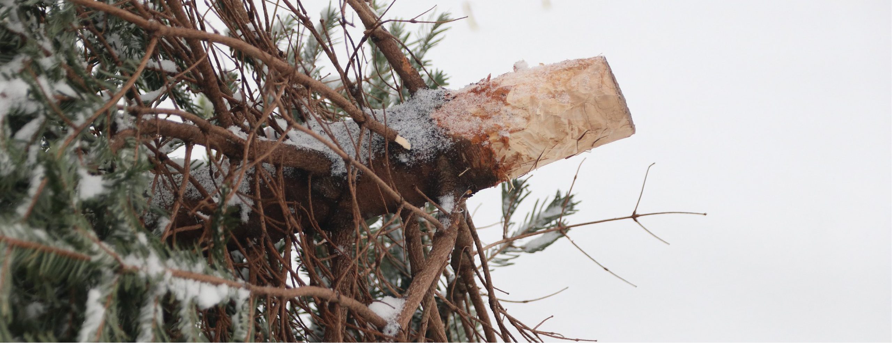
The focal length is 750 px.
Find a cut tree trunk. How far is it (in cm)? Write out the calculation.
Pixel: (456, 160)
Opposite edges: (174, 238), (620, 92)
Span in the image = sqrt((620 - 174)**2 + (238 - 92)**2) = 469 px
Real span ~ 42.0 cm
Distance from the camera = focal length * real span / span in the image = 750 * 42.0 / 469 = 67.2 cm
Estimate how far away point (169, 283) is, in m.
0.436
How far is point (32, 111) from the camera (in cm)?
46.0
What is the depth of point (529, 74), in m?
0.689
